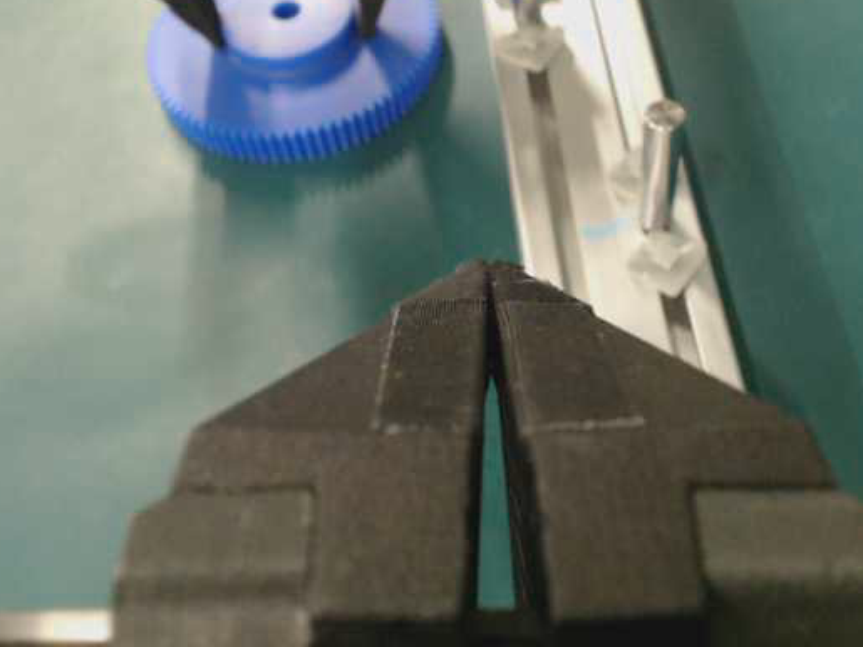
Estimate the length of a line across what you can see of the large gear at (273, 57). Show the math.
Physical size ≈ 12.8 cm
Edges: (158, 96), (437, 3)
Size in pixels = sqrt((437 - 158)^2 + (96 - 3)^2) = 294 px
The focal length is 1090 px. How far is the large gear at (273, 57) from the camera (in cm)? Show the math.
Depth = focal length * physical size / size in pixels = 1090 * 12.8 / 294 = 47.5 cm
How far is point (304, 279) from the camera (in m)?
0.420
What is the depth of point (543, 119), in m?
0.434
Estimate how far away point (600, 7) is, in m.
0.469
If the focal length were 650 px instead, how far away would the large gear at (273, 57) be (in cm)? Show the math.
Depth = focal length * physical size / size in pixels = 650 * 12.8 / 294 = 28.3 cm
